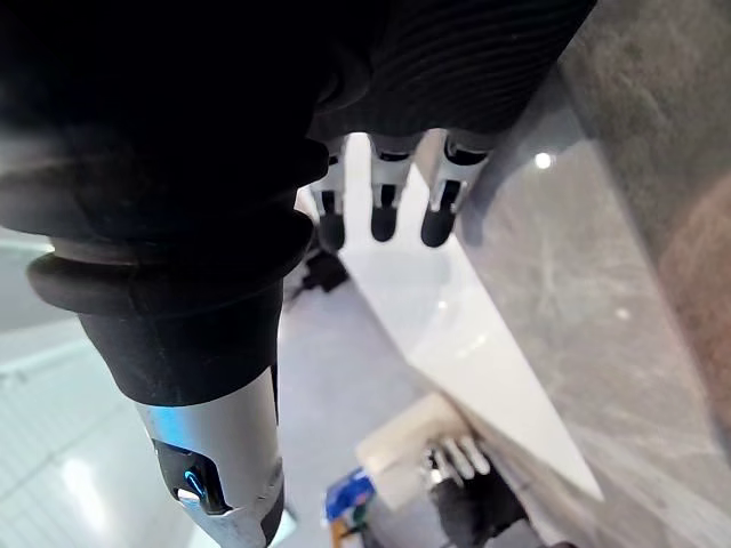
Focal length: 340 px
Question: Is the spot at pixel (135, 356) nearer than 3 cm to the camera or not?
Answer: no

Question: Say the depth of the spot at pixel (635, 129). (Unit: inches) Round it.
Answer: 4 in

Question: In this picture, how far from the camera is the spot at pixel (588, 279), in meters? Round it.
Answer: 0.13 m

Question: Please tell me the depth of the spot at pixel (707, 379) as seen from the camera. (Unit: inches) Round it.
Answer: 5 in

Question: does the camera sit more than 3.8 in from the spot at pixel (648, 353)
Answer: yes

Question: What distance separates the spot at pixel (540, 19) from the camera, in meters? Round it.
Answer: 0.06 m

